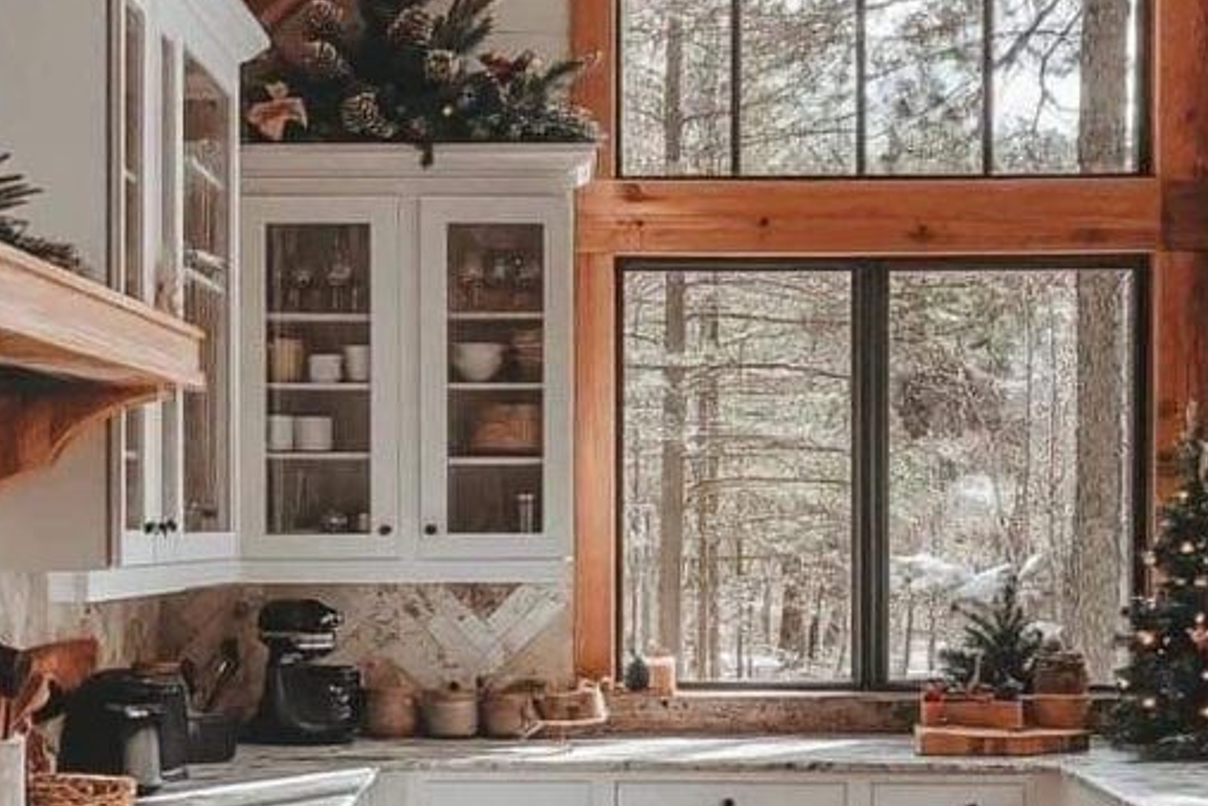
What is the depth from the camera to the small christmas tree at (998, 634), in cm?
569.5
